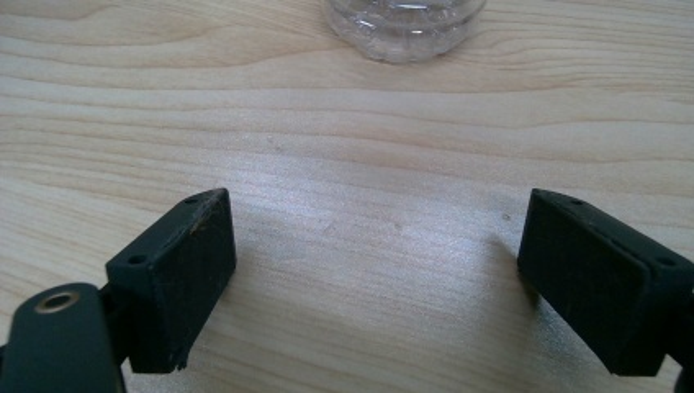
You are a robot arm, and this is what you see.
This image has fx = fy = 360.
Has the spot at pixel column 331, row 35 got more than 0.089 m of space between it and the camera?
Yep.
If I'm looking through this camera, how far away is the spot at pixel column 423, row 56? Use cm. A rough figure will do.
14 cm.
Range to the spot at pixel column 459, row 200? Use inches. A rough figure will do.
4 in.
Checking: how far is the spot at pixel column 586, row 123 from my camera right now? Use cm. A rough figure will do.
12 cm.
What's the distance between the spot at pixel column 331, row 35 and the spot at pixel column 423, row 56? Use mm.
38 mm.
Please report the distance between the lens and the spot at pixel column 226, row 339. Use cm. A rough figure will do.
9 cm.
